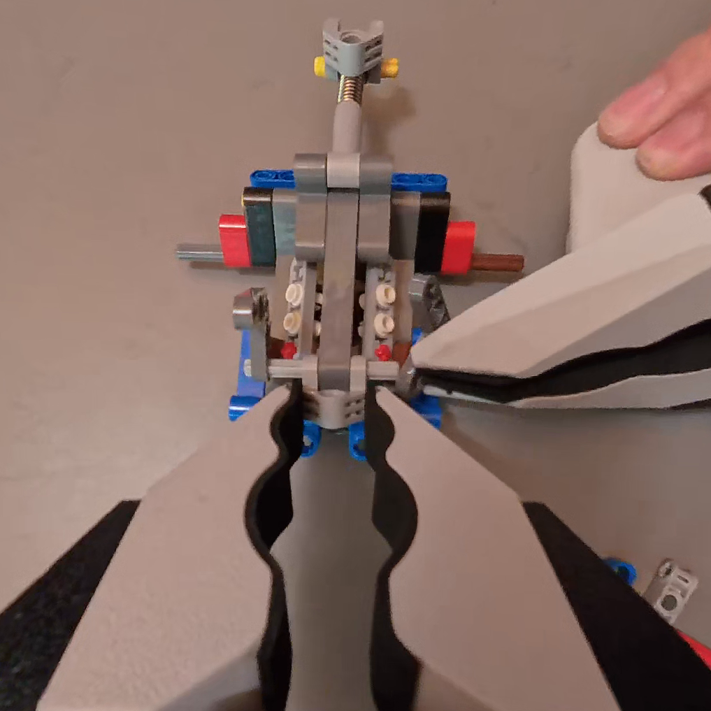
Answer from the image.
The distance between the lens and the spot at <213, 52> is 20 cm.
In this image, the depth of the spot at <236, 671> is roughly 6 cm.
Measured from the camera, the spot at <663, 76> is 13 cm away.
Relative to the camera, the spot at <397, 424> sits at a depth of 12 cm.
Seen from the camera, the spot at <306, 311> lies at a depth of 15 cm.
